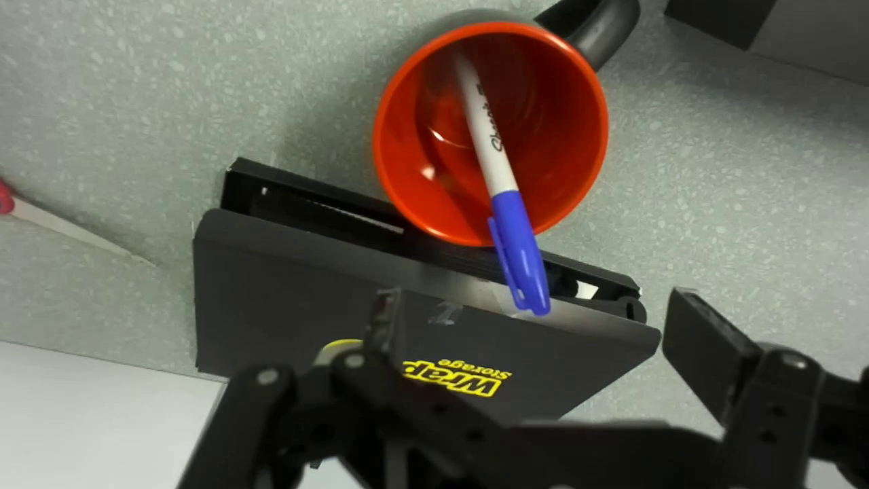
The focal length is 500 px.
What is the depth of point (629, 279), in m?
0.322
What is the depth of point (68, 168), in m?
0.282
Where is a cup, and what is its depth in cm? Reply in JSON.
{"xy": [559, 160], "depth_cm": 21.3}
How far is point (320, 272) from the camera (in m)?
0.242
